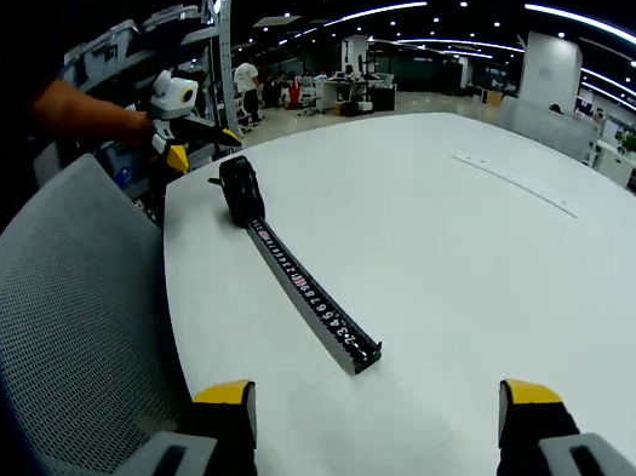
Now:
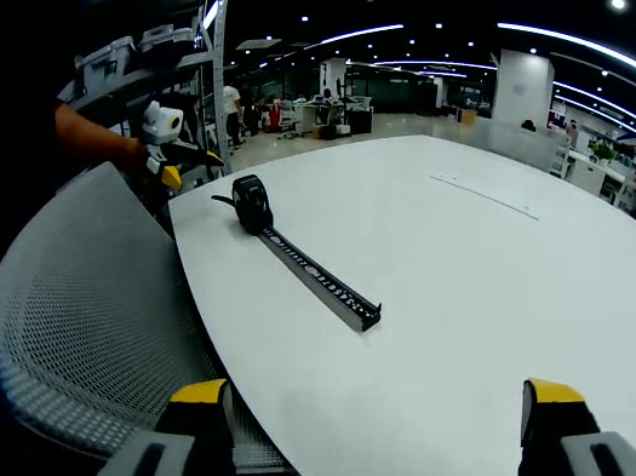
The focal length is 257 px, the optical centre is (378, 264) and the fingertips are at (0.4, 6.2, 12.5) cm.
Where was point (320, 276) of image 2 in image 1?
[308, 290]
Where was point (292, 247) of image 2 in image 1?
[281, 246]
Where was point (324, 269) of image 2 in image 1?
[314, 280]
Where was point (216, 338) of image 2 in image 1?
[183, 353]
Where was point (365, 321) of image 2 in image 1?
[360, 362]
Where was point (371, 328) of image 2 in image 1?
[366, 370]
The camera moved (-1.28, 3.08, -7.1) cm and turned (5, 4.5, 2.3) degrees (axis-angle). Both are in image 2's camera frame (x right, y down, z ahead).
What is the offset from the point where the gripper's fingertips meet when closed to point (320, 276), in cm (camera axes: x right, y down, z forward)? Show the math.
Same point in image 1: (308, 290)
Lens distortion: small
Without the rotation = (308, 290) rotated by (-5, -4.5, -2.3) degrees = (286, 317)
Shift in y = 317 - 276 = 41 px
Pixels from centre = 317 - 264 = 53 px
Depth = (focal length × move down - pixels from centre × move ahead) / shift = (257 × 3.08 - 53 × (-7.1)) / 41 = (791.56 - (-376.3)) / 41 = 1167.86 / 41 = 28.5 cm
Right of the camera ≈ -6.6 cm
Down from the camera ≈ 1.4 cm
Offset = (right, down, depth) - fingertips = (-6.6, 1.4, 28.5) - (0.4, 6.2, 12.5) = (-7.0, -4.8, 16.0) cm
Between the fingers? no
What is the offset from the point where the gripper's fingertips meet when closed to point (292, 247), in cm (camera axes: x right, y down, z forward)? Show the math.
Same point in image 1: (281, 246)
Lens distortion: small
Without the rotation = (281, 246) rotated by (-5, -4.5, -2.3) degrees = (257, 273)
Shift in x = 257 - 292 = -35 px
Pixels from centre = 257 - 378 = -121 px
Depth = (focal length × move right - pixels from centre × move ahead) / shift = (257 × (-1.28) - (-121) × (-7.1)) / (-35) = (-328.96 - 859.1) / (-35) = -1188.06 / (-35) = 33.9 cm
Right of the camera ≈ -11.9 cm
Down from the camera ≈ -2.3 cm
Offset = (right, down, depth) - fingertips = (-11.9, -2.3, 33.9) - (0.4, 6.2, 12.5) = (-12.3, -8.5, 21.4) cm
Between the fingers? no
